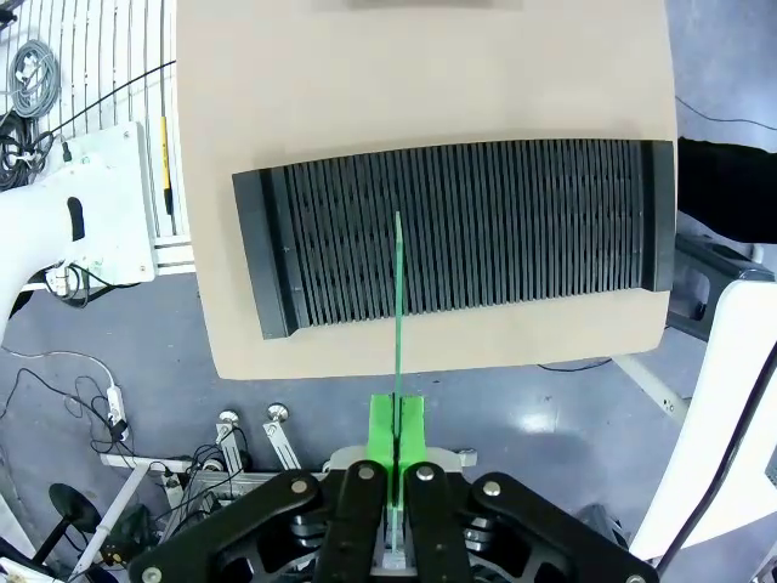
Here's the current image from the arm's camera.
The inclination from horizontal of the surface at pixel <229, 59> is 0 deg.
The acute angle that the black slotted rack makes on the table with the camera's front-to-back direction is 88 deg.
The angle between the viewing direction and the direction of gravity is 17 deg.
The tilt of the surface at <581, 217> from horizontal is 0 deg.
